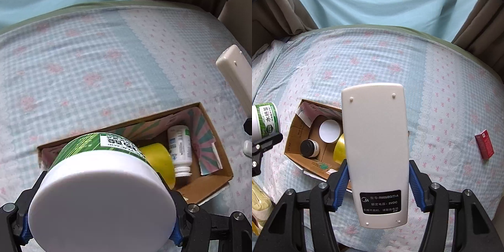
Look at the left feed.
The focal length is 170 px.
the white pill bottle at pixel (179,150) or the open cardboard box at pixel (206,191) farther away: The white pill bottle.
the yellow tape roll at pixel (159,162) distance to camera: 27 centimetres.
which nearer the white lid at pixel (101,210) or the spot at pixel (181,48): The white lid at pixel (101,210).
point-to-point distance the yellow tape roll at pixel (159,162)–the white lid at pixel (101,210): 23 centimetres.
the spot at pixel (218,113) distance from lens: 46 centimetres.
